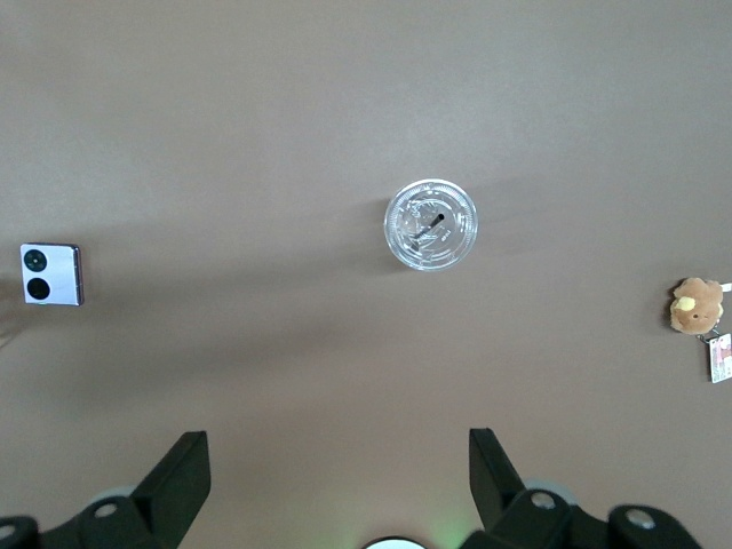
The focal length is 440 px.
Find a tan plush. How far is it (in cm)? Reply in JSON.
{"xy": [698, 309], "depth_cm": 60.4}
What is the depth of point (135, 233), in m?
0.613
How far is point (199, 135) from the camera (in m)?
0.585
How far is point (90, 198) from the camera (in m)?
0.604
